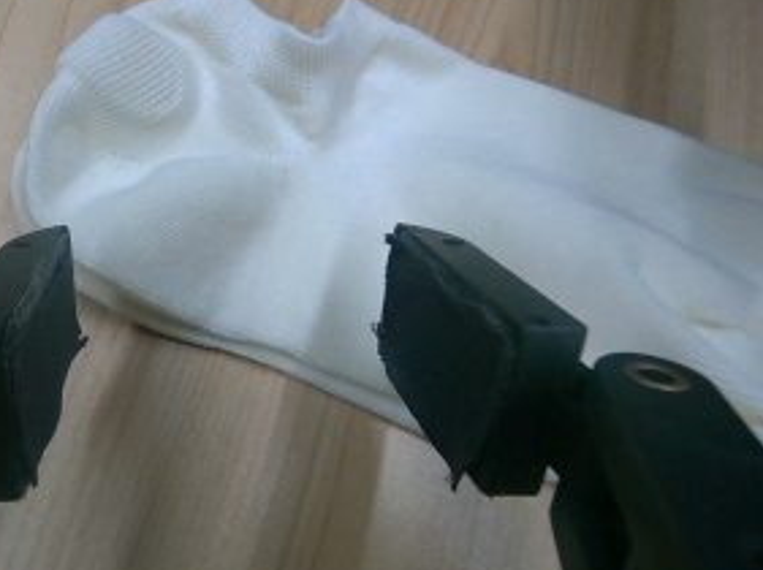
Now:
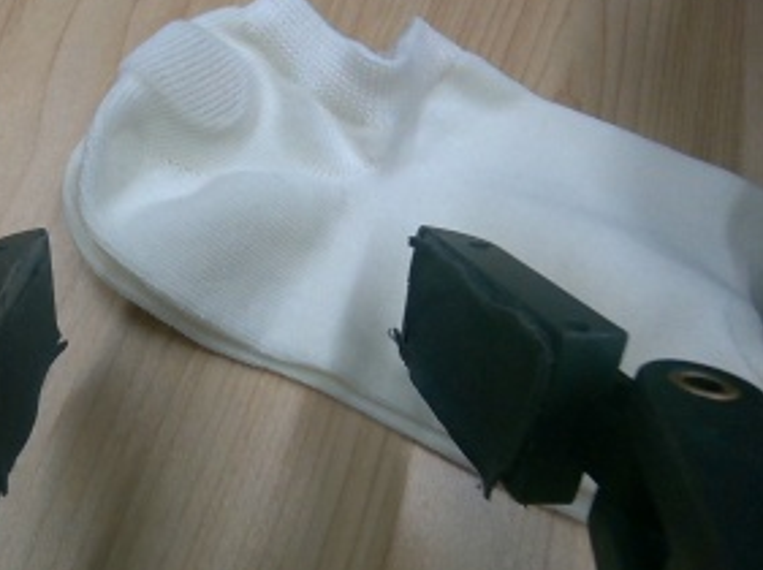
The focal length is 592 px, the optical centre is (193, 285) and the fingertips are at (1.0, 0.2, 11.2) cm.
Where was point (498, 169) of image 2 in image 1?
[433, 141]
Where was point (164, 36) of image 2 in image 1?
[97, 30]
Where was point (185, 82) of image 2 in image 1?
[122, 74]
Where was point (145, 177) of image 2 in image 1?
[89, 170]
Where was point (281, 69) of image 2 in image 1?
[215, 54]
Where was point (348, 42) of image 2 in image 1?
[278, 23]
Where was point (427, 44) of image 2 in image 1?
[359, 20]
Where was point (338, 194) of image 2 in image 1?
[279, 172]
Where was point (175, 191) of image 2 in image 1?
[120, 181]
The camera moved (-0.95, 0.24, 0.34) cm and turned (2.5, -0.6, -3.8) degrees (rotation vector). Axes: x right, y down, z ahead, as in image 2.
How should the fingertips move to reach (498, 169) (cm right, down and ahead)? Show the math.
Same point in image 1: (433, 141)
Lens distortion: small
Corrected for the turn = (433, 141) rotated by (-2.5, 0.6, 3.8) degrees = (446, 184)
Disparity in x = 446 - 498 = -52 px
Pixels from centre = 446 - 193 = 253 px
Depth = (focal length * move right - pixels from centre * move ahead) / disparity = (592 * (-0.95) - 253 * 0.34) / (-52) = (-562.4 - 86.02) / (-52) = -648.42 / (-52) = 12.5 cm
Right of the camera = (x - centre x) * depth / focal length = (498 - 193) * 12.5 / 592 = 6.4 cm
Down from the camera = (y - centre y) * depth / focal length = (169 - 285) * 12.5 / 592 = -2.4 cm
From the fingertips = (right, down, depth) - fingertips = (6.4, -2.4, 12.5) - (1.0, 0.2, 11.2) = (5.4, -2.6, 1.3) cm
Is that point where the fingertips would close? no
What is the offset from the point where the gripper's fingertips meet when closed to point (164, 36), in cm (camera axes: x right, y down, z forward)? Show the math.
Same point in image 1: (97, 30)
Lens distortion: small
Corrected for the turn = (97, 30) rotated by (-2.5, 0.6, 3.8) degrees = (121, 55)
Disparity in x = 121 - 164 = -43 px
Pixels from centre = 121 - 193 = -72 px
Depth = (focal length * move right - pixels from centre * move ahead) / disparity = (592 * (-0.95) - (-72) * 0.34) / (-43) = (-562.4 - (-24.48)) / (-43) = -537.92 / (-43) = 12.5 cm
Right of the camera = (x - centre x) * depth / focal length = (164 - 193) * 12.5 / 592 = -0.6 cm
Down from the camera = (y - centre y) * depth / focal length = (36 - 285) * 12.5 / 592 = -5.3 cm
From the fingertips = (right, down, depth) - fingertips = (-0.6, -5.3, 12.5) - (1.0, 0.2, 11.2) = (-1.6, -5.5, 1.3) cm
Is that point where the fingertips would close? no
